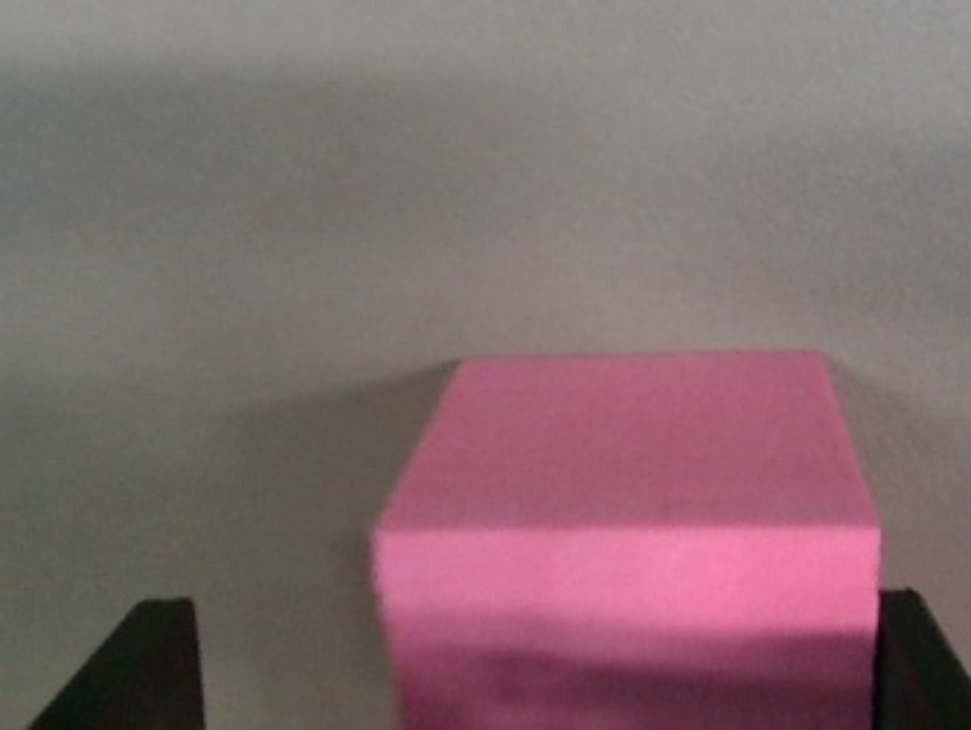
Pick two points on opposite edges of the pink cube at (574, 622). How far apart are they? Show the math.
Real span: about 5.8 cm
Opposite edges: (385, 622), (873, 622)
Span in pixels = 873 - 385 = 488 px
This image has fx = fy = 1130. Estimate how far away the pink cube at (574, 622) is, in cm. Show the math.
Distance from the camera = focal length * real span / span in pixels = 1130 * 5.8 / 488 = 13.4 cm
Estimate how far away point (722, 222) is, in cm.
18.3
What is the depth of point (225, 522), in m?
0.201
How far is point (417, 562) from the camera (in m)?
0.133
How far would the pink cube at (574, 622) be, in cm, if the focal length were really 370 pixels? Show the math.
Distance from the camera = focal length * real span / span in pixels = 370 * 5.8 / 488 = 4.4 cm
